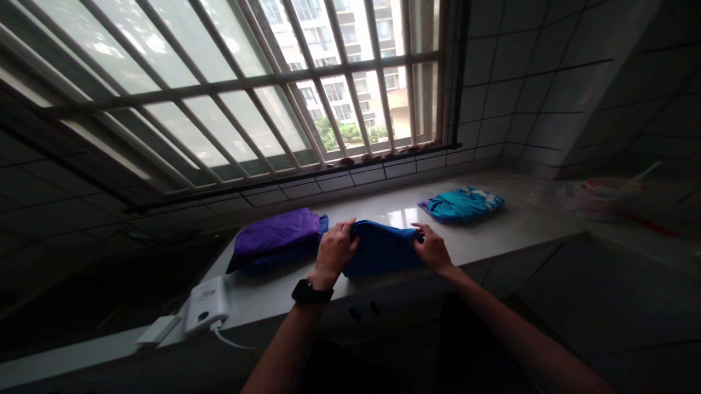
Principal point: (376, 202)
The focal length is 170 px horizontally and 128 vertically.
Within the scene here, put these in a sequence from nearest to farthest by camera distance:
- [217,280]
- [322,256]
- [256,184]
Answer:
[322,256] → [217,280] → [256,184]

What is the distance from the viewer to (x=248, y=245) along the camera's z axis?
1.492ft

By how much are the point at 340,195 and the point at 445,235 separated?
1.568 ft

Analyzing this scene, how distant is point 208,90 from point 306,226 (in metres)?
0.566

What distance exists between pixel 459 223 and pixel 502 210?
0.177m

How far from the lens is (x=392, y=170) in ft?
2.546

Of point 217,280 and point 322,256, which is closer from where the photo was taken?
point 322,256

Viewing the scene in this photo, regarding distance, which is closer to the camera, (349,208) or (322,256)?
(322,256)

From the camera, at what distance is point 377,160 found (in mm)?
727

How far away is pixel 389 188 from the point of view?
0.781 m

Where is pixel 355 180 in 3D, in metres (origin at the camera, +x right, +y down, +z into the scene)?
(-0.094, -0.130, 0.768)

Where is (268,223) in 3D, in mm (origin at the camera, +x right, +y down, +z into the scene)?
(-332, 86, 528)

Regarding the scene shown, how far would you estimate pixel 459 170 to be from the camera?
2.694 feet

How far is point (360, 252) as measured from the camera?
38.5 centimetres

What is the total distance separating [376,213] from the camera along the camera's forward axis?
75.3 cm

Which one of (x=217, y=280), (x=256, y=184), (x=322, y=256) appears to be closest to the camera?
(x=322, y=256)

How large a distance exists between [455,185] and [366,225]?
542mm

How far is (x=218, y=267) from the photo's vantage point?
1.726 feet

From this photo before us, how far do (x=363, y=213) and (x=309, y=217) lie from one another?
25.8 centimetres

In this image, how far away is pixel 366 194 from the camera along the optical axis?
0.763 metres

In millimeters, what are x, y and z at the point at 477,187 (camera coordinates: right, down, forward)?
(424, -85, 722)

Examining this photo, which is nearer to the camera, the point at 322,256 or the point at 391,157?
the point at 322,256

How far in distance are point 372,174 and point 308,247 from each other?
1.547 feet
